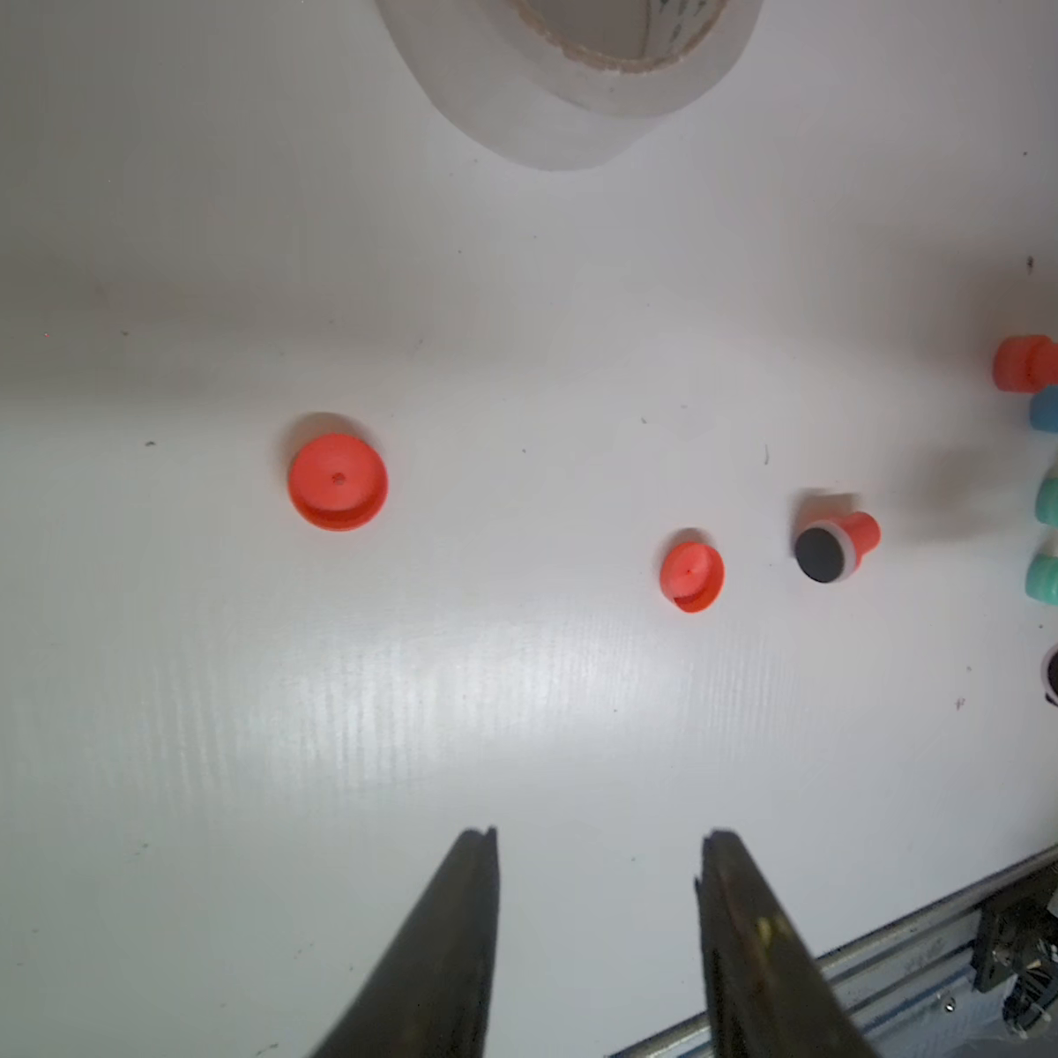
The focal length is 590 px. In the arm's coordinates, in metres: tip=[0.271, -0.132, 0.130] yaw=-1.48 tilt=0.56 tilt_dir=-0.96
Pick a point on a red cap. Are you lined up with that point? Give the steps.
Red cap: at (335, 479)
Spot straight below the gripper: (434, 623)
Gap right in the picture ≈ -0.027 m
Gap up in the picture ≈ 0.048 m
Picture right, in the arm's axes = (cos(yaw), sin(yaw)) = (cos(-1.48), sin(-1.48)) = (0.091, -0.996)
Picture up, in the arm's axes = (-sin(yaw), cos(yaw)) = (0.996, 0.091)
Move = gap right × picture right + gap up × picture up = -0.027 × (0.091, -0.996) + 0.048 × (0.996, 0.091) = (0.045, 0.031) m
New position = tip + move = (0.271, -0.132) + (0.045, 0.031) = (0.316, -0.101) m
Length of the move = √(0.045² + 0.031²) = 0.055 m
Lined up (within 0.02 m)? 0.055 ≥ 0.02, so no
